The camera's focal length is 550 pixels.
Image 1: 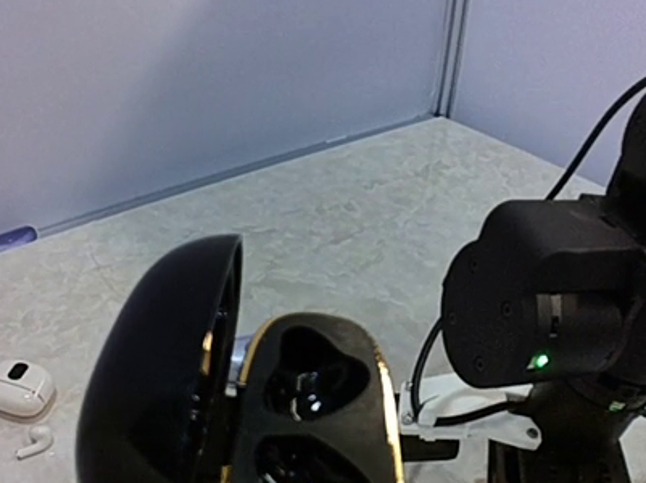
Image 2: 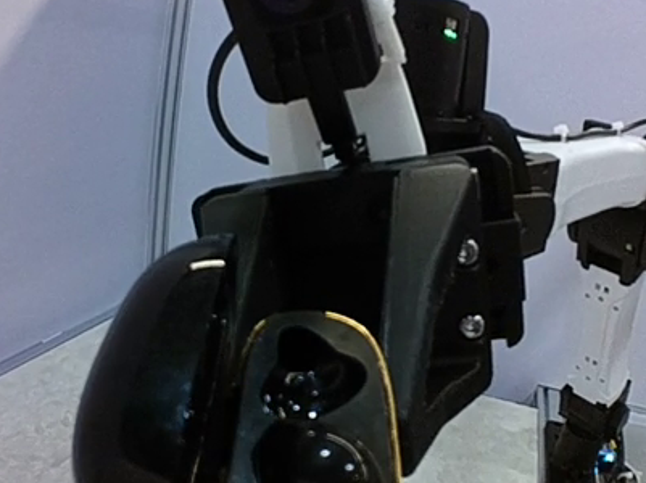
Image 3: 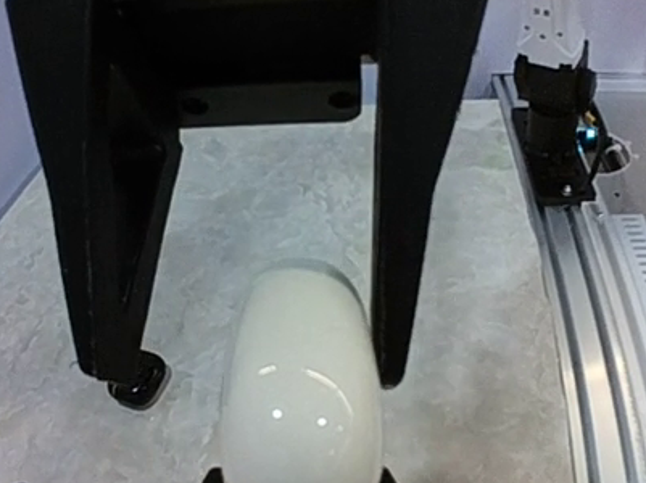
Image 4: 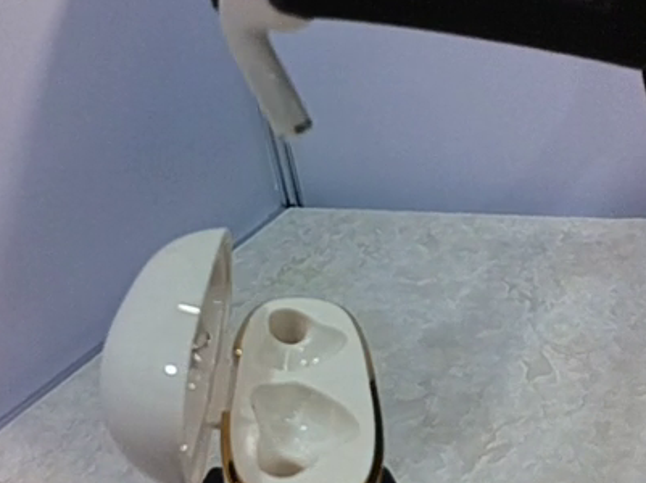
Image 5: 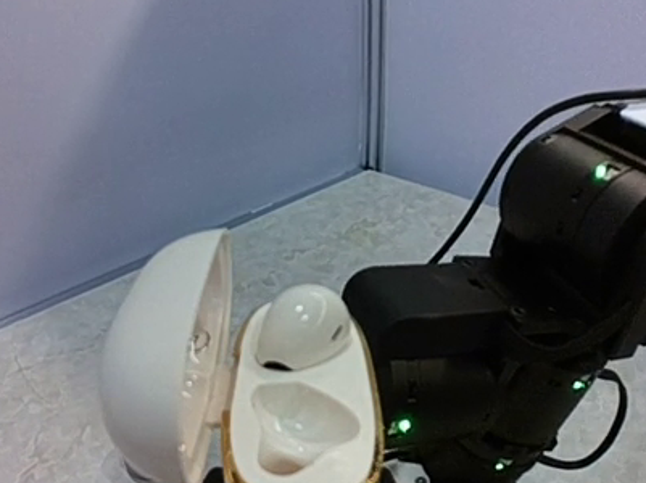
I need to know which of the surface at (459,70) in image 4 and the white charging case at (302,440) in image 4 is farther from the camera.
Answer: surface at (459,70) in image 4
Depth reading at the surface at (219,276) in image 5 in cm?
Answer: 9.3
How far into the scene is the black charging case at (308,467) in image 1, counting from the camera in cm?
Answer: 7.0
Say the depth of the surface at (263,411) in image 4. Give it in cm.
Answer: 7.8
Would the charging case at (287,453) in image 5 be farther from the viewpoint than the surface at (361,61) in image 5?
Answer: No.
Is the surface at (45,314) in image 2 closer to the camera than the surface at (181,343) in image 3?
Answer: No.
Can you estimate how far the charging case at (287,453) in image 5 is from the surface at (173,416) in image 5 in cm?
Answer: 1.6
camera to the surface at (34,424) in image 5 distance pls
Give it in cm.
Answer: 42.3
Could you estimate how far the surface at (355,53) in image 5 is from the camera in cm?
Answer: 92.0
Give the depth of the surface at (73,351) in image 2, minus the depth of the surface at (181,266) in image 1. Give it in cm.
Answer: 67.8
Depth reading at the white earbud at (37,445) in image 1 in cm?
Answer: 33.1
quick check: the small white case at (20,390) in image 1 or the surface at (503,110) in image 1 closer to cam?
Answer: small white case at (20,390) in image 1
